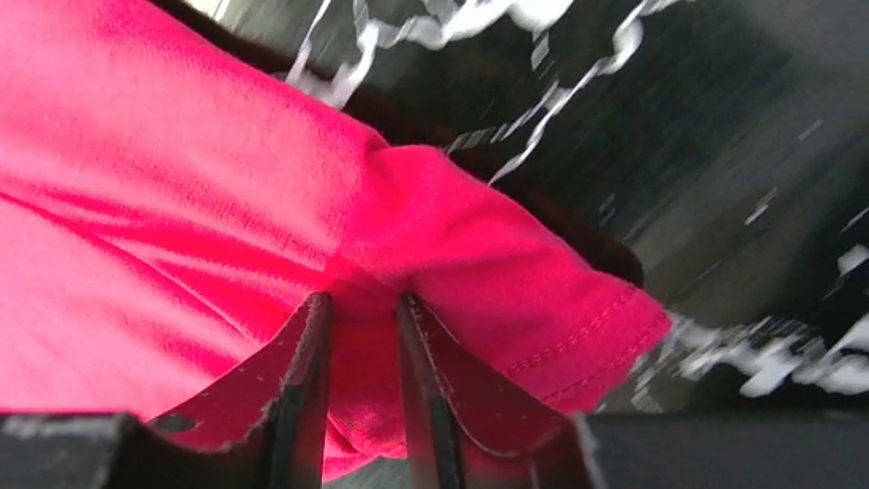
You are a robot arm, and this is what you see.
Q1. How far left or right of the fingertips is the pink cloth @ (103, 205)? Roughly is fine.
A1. 6 centimeters left.

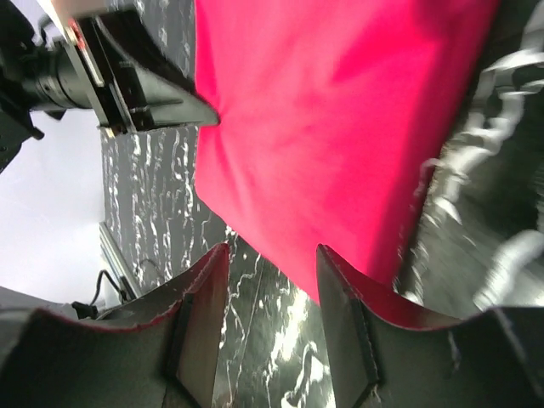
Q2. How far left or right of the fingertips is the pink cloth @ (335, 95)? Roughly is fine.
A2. 4 centimeters right.

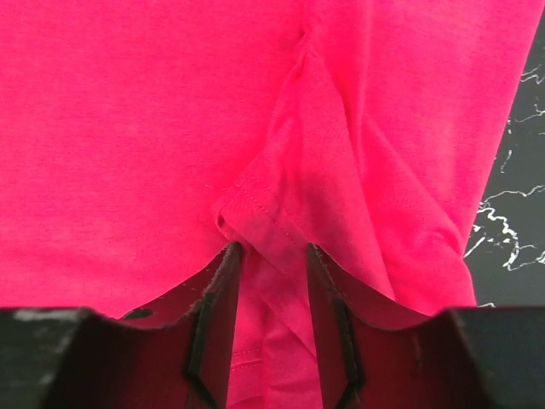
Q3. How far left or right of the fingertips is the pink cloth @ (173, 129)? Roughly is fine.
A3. 4 centimeters left.

